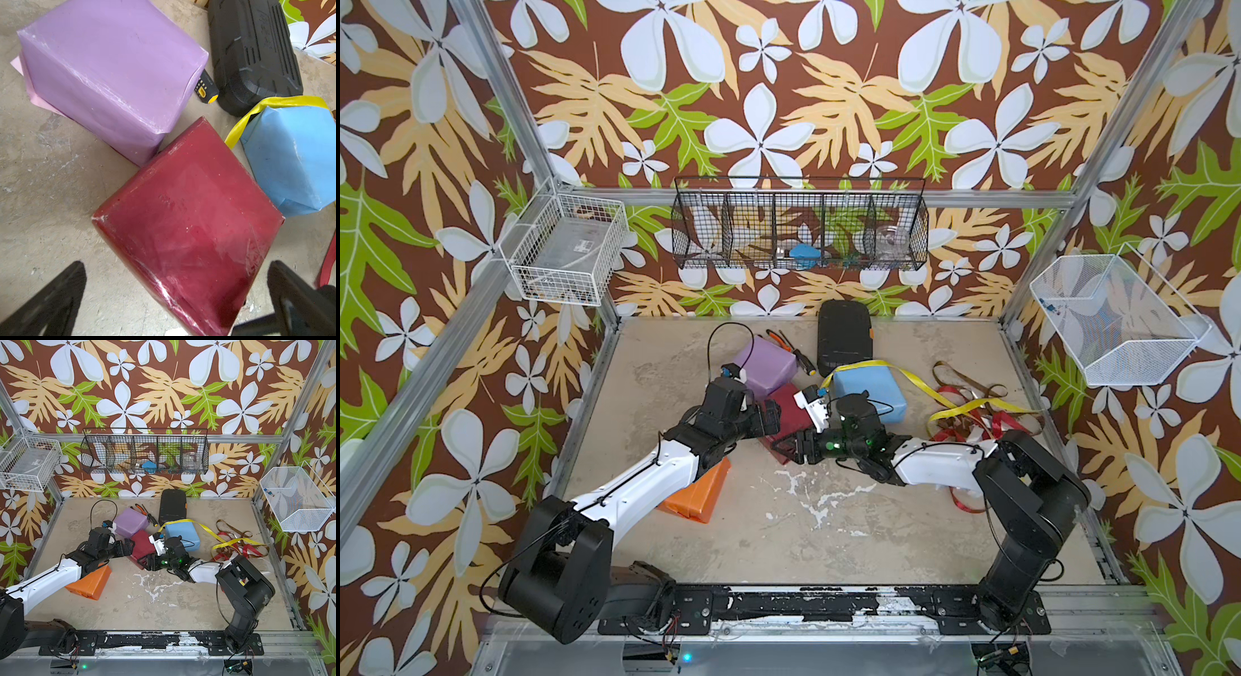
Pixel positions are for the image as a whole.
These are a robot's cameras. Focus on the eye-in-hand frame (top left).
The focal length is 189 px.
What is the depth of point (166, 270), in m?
0.138
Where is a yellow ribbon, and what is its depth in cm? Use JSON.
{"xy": [290, 101], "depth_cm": 27.1}
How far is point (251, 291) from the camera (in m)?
0.246
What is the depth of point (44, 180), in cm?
18.6
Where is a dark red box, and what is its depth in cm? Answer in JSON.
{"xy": [188, 217], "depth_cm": 15.6}
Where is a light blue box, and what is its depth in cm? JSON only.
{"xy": [296, 157], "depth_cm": 23.3}
